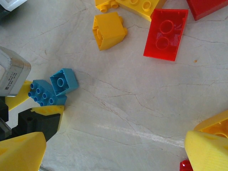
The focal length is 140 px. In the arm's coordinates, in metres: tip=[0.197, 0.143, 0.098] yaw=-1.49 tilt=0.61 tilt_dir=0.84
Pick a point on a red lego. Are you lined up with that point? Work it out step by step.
Red lego: at (165, 33)
Spot straight below the gripper: (145, 112)
Gap right in the picture ≈ 0.026 m
Gap up in the picture ≈ 0.085 m
Picture right, in the arm's axes = (cos(yaw), sin(yaw)) = (cos(-1.49), sin(-1.49)) = (0.081, -0.997)
Picture up, in the arm's axes = (-sin(yaw), cos(yaw)) = (0.997, 0.081)
Move = gap right × picture right + gap up × picture up = 0.026 × (0.081, -0.997) + 0.085 × (0.997, 0.081) = (0.087, -0.019) m
Goal = tip + move = (0.197, 0.143) + (0.087, -0.019) = (0.284, 0.124) m
Length of the move = √(0.087² + (-0.019)²) = 0.089 m
Lined up (within 0.02 m)? 0.089 ≥ 0.02, so no
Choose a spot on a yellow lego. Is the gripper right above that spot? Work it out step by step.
Yellow lego: at (108, 30)
Spot straight below the gripper: (145, 112)
Gap right in the picture ≈ -0.035 m
Gap up in the picture ≈ 0.098 m
Picture right, in the arm's axes = (cos(yaw), sin(yaw)) = (cos(-1.49), sin(-1.49)) = (0.081, -0.997)
Picture up, in the arm's axes = (-sin(yaw), cos(yaw)) = (0.997, 0.081)
Move = gap right × picture right + gap up × picture up = -0.035 × (0.081, -0.997) + 0.098 × (0.997, 0.081) = (0.095, 0.043) m
Goal = tip + move = (0.197, 0.143) + (0.095, 0.043) = (0.292, 0.186) m
Length of the move = √(0.095² + 0.043²) = 0.104 m
Lined up (within 0.02 m)? 0.104 ≥ 0.02, so no
